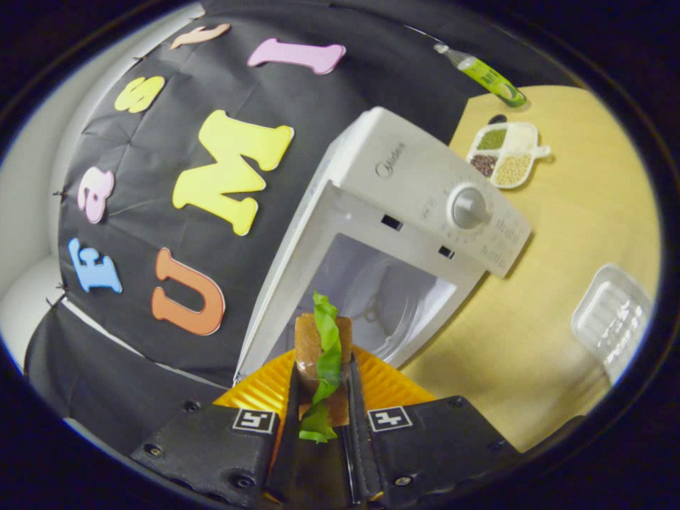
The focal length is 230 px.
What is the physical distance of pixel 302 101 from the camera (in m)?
0.481

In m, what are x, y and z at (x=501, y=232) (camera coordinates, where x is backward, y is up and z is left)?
(-0.201, 0.028, -0.176)

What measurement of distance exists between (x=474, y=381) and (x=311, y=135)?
66.7 centimetres

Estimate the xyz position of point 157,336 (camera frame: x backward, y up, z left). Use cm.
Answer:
(-66.7, -39.1, 75.4)

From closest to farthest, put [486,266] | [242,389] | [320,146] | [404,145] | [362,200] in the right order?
[242,389]
[404,145]
[362,200]
[486,266]
[320,146]

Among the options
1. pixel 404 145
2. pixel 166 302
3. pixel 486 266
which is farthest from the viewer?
pixel 166 302

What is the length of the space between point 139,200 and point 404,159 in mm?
794

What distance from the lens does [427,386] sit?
0.264 meters

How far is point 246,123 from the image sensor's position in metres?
0.496

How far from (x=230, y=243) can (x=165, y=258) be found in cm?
25.1

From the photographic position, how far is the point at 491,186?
0.176 metres

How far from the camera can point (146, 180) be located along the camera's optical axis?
498 millimetres

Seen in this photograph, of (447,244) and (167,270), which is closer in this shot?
(447,244)

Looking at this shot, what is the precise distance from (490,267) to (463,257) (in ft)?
0.128

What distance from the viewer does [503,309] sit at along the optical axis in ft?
0.724

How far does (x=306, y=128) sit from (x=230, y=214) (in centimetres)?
34.5

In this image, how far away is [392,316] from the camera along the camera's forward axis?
13.24 inches

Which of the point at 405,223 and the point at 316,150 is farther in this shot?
the point at 316,150

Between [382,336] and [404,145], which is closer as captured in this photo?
[404,145]

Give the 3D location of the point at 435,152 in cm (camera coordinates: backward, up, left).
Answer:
(-15.6, 9.3, -8.0)

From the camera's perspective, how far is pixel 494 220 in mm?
192

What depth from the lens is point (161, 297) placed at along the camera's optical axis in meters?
0.616

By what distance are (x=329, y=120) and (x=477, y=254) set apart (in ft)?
1.734
